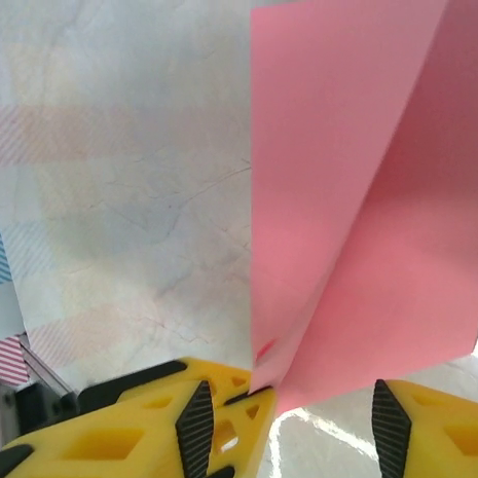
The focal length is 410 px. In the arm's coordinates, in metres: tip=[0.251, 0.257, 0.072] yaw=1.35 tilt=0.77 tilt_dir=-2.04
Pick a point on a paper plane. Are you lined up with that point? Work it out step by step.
Paper plane: pixel (372, 206)
Where the gripper would land if lowered vertically: (418, 311)
Offset right in the picture ≈ -0.018 m
Offset up in the picture ≈ 0.035 m
Picture right, in the arm's axes = (cos(yaw), sin(yaw)) = (cos(1.35), sin(1.35)) = (0.219, 0.976)
Picture up, in the arm's axes = (-sin(yaw), cos(yaw)) = (-0.976, 0.219)
Move = offset right · picture right + offset up · picture up = -0.018 · (0.219, 0.976) + 0.035 · (-0.976, 0.219) = (-0.038, -0.010) m
Goal = tip + move = (0.251, 0.257) + (-0.038, -0.010) = (0.213, 0.247) m
Distance to move = √((-0.038)² + (-0.010)²) = 0.039 m
Lined up (within 0.02 m)? 0.039 ≥ 0.02, so no
